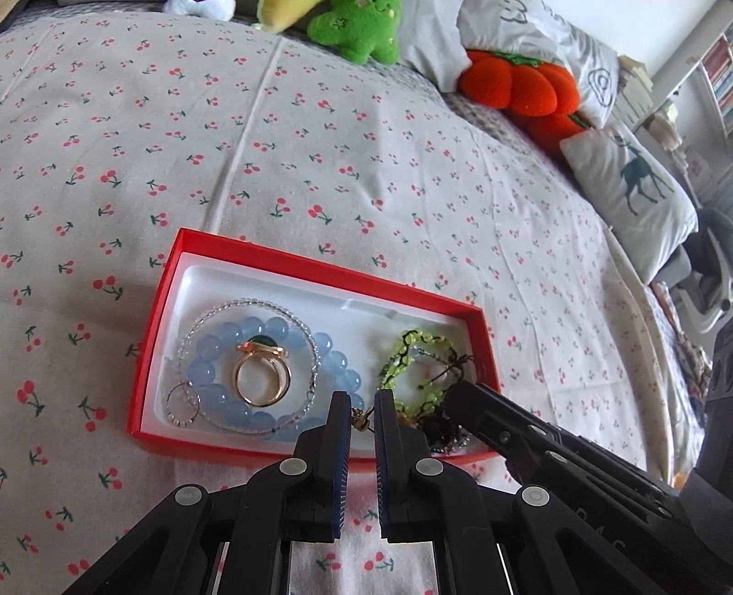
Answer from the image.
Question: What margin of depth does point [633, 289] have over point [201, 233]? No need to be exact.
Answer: 32 cm

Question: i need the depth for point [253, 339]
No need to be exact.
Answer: 14 cm

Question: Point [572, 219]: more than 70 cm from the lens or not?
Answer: no

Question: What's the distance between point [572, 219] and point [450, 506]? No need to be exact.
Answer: 55 cm

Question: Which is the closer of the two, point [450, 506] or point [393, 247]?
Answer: point [450, 506]

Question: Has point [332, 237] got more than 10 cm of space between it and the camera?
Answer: yes

